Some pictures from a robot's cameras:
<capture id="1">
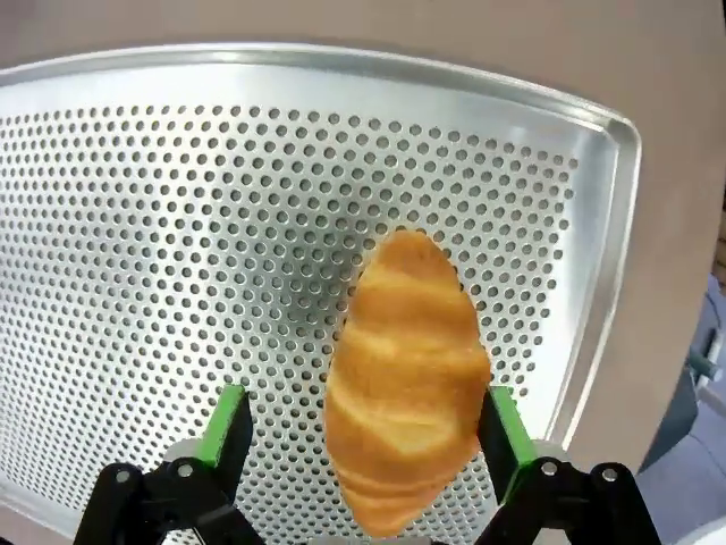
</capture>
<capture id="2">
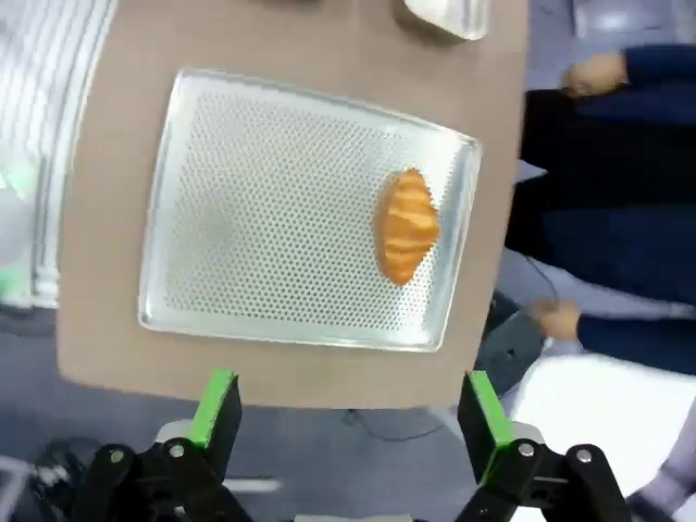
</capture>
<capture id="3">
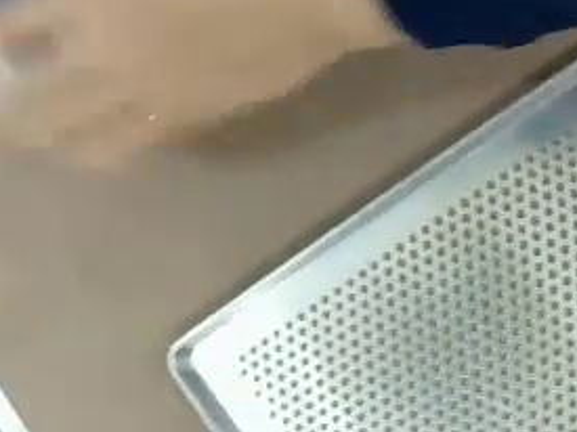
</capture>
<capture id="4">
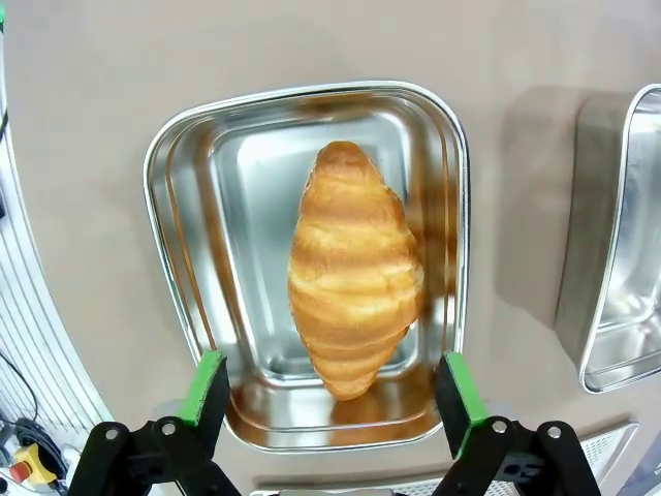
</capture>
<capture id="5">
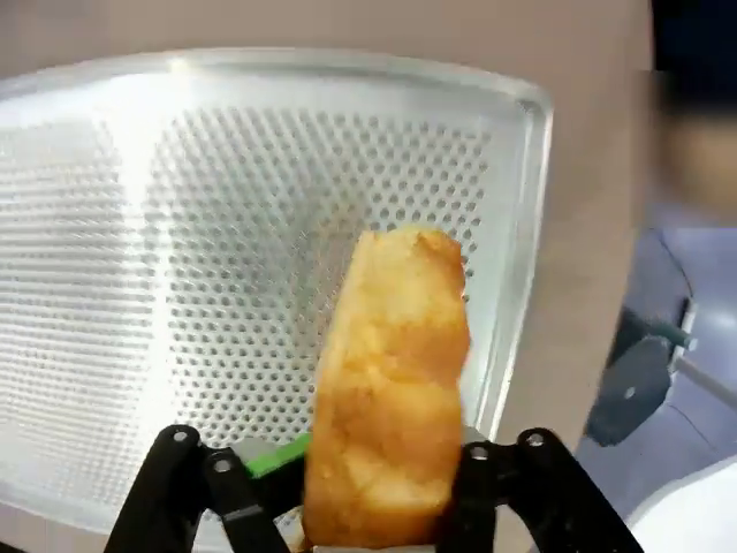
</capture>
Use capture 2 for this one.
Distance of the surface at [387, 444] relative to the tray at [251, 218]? 1.521 m
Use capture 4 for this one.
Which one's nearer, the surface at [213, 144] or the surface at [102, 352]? The surface at [213, 144]
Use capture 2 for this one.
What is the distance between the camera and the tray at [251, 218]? 0.448 m
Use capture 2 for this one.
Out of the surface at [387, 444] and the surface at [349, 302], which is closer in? The surface at [349, 302]
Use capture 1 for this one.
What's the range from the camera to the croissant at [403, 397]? 0.135 m
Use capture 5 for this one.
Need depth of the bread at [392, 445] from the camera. 0.090 m
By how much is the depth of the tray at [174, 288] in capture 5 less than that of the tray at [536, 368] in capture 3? 0.170 m
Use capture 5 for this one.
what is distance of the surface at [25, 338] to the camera 0.194 m
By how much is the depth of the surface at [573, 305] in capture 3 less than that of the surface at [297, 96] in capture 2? 0.073 m
